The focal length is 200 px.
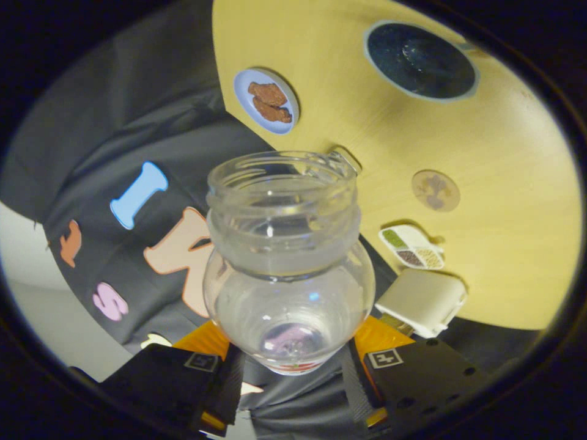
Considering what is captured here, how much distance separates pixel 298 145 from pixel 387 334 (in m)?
0.49

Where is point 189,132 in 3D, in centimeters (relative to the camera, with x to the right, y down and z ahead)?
(-39.5, -39.1, 62.6)

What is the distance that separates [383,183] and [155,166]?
2.539 ft

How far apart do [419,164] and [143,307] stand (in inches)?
39.50

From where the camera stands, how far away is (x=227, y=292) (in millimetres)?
78

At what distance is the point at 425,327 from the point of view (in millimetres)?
286

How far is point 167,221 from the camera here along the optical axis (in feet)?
2.03

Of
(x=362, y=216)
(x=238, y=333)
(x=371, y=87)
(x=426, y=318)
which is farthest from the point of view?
(x=362, y=216)

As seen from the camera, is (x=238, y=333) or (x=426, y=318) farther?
(x=426, y=318)

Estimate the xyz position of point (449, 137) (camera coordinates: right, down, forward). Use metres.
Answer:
(0.207, -0.129, 0.183)

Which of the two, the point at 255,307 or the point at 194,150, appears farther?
the point at 194,150

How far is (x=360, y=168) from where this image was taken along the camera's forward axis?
38.4 cm

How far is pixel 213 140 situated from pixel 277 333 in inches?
29.43

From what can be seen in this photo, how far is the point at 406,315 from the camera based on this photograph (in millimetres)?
348

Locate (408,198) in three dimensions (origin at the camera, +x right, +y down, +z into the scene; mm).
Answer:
(226, -50, 346)

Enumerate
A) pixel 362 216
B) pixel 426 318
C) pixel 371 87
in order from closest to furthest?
pixel 371 87
pixel 426 318
pixel 362 216

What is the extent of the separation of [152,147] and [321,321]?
2.897 ft

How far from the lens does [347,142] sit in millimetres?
356

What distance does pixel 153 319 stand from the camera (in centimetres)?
56.7

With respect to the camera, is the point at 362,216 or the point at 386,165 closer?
the point at 386,165

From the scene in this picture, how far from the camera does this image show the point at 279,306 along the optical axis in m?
0.07

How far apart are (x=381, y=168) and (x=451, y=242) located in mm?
229

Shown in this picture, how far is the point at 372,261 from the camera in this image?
2.354 feet
